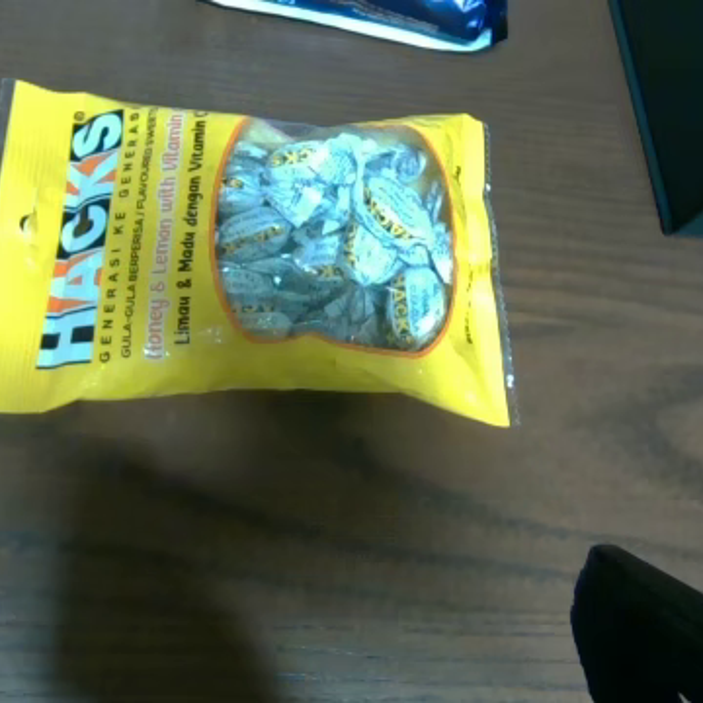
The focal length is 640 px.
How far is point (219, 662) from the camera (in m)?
0.179
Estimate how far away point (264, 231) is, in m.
0.190
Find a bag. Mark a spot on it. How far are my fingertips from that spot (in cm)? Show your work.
Where the fingertips would meet: pixel (272, 576), depth ≈ 9.5 cm
Bag: pixel (223, 252), depth ≈ 18.6 cm
Forward = object depth - fingertip depth = 18.6 - 9.5 = 9.1 cm
Right of the fingertips ≈ -1.5 cm
Down from the fingertips ≈ -6.3 cm
Total distance = √(forward² + right² + down²) = √(9.1² + (-1.5)² + (-6.3)²) = 11.2 cm
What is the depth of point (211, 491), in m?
0.196
